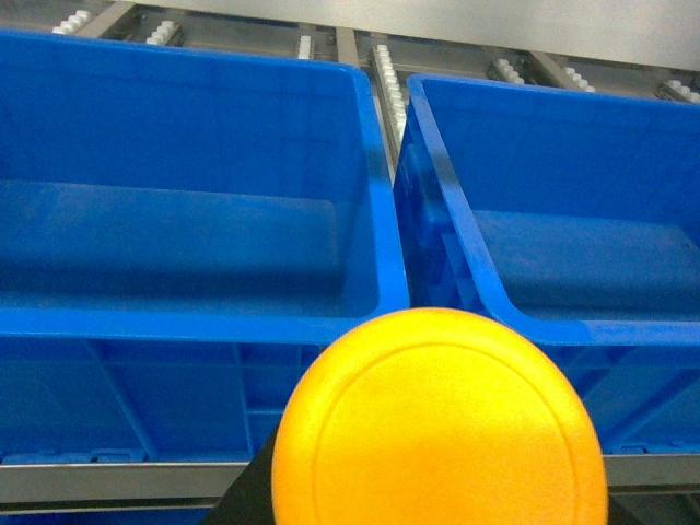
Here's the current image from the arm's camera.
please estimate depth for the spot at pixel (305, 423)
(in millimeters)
Estimated at 74 millimeters.

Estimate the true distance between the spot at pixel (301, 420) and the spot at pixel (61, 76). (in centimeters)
About 46.1 centimeters apart.

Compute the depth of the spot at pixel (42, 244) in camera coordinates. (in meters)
0.427 meters, roughly.

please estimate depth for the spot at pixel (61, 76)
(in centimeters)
It's 39.7 centimeters away.

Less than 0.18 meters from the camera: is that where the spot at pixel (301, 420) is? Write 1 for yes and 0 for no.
1

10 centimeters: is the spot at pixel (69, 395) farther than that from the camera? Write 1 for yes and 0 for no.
1

